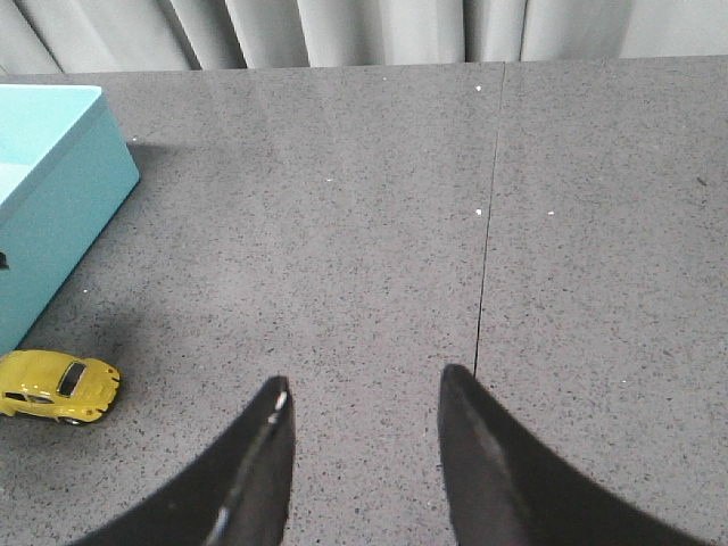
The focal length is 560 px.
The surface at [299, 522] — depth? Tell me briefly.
Measured from the camera, the surface at [299, 522] is 341 mm away.
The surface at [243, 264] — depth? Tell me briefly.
Measured from the camera, the surface at [243, 264] is 484 mm away.
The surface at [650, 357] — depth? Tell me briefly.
Measured from the camera, the surface at [650, 357] is 374 mm away.
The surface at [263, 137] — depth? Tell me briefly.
Measured from the camera, the surface at [263, 137] is 599 mm away.
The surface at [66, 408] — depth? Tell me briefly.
Measured from the camera, the surface at [66, 408] is 389 mm away.
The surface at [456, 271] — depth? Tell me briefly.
Measured from the camera, the surface at [456, 271] is 445 mm away.
